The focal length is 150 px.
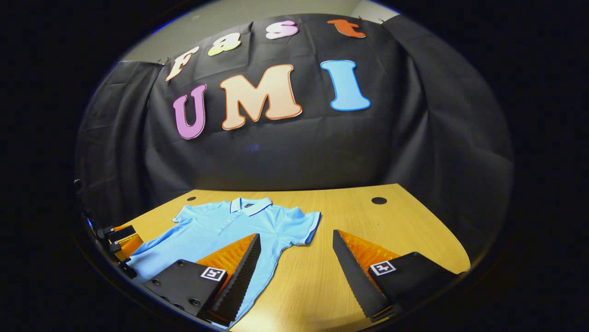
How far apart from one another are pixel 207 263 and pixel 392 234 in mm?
340

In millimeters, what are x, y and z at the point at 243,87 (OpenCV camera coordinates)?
(-227, -421, 536)

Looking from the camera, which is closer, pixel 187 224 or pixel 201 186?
pixel 187 224

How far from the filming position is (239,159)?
2.061 ft

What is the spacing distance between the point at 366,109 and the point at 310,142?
11.09 inches

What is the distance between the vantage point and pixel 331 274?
0.592 feet

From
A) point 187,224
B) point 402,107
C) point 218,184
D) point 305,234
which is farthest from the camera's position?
point 218,184

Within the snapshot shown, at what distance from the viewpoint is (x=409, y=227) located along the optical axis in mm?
244

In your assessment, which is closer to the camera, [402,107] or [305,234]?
[305,234]

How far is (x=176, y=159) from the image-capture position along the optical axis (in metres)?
0.659

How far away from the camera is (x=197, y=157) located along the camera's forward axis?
2.107ft

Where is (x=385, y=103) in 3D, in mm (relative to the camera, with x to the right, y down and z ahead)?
(389, -321, 477)

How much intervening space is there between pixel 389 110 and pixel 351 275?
2.163 feet

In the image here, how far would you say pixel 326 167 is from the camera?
0.584 meters

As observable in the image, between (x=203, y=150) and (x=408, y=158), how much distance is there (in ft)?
3.222

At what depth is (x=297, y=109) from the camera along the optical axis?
0.542 metres

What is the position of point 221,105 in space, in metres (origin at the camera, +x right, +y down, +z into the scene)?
(-0.337, -0.335, 0.558)

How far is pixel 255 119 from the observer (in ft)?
1.860

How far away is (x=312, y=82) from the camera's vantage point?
1.684 feet

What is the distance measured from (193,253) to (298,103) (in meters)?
0.655

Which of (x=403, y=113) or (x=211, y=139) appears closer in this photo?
(x=403, y=113)

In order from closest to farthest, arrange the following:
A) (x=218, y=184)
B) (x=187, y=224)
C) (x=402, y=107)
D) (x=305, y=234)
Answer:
(x=305, y=234) → (x=187, y=224) → (x=402, y=107) → (x=218, y=184)

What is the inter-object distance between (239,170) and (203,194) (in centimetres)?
27.3
